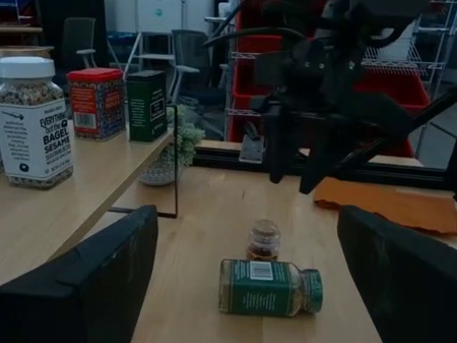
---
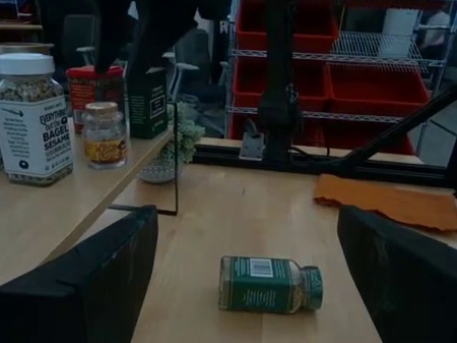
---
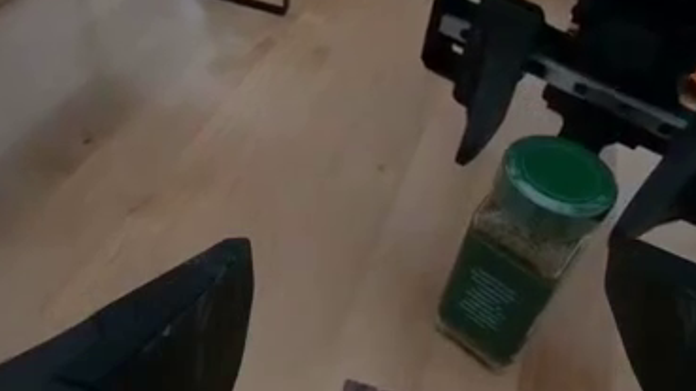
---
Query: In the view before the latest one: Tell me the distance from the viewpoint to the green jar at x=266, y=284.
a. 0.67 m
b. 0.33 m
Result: b
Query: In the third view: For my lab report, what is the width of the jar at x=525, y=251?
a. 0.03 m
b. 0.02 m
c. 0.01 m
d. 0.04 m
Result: d
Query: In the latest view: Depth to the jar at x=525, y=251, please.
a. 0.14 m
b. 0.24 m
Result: b
